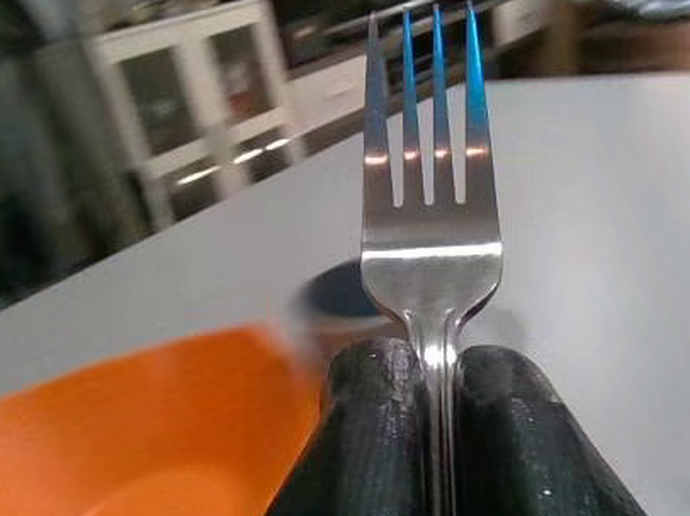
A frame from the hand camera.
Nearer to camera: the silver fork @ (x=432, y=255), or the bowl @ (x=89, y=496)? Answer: The silver fork, it seems.
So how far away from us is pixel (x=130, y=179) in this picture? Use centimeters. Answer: Somewhere near 93.3cm.
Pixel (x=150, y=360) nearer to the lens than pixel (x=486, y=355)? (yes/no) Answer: No
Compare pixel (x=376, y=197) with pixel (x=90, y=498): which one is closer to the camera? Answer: Pixel (x=376, y=197) is in front.
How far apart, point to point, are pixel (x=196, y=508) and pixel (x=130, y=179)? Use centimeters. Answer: ~68.7cm
